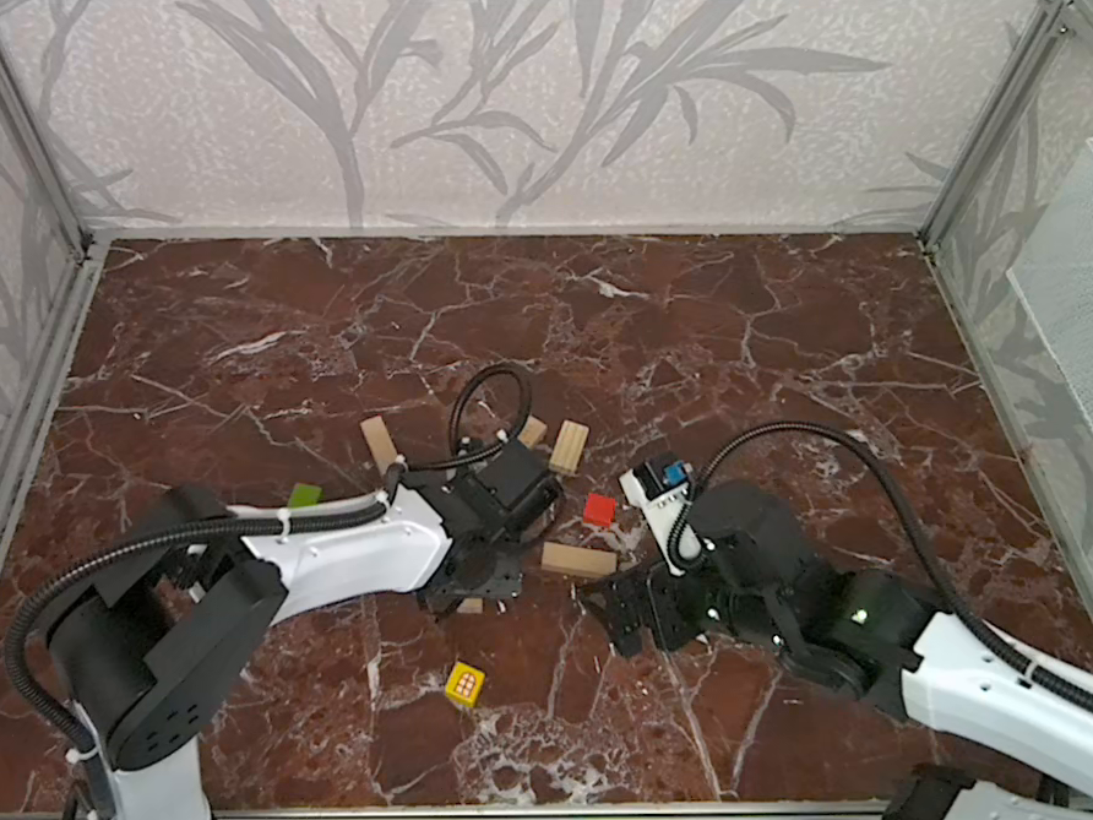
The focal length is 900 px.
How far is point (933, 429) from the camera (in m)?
1.05
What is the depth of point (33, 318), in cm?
118.5
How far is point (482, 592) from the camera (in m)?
0.82
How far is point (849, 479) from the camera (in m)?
1.00
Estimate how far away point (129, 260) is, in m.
1.22
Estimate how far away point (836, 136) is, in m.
1.18
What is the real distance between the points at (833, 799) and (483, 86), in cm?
83.5
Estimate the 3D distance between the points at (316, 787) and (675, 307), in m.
0.69
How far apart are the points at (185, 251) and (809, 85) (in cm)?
83.9
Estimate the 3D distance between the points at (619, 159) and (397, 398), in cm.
43.7
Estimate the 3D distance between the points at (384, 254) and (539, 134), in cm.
26.2
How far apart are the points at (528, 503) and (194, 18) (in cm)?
67.9
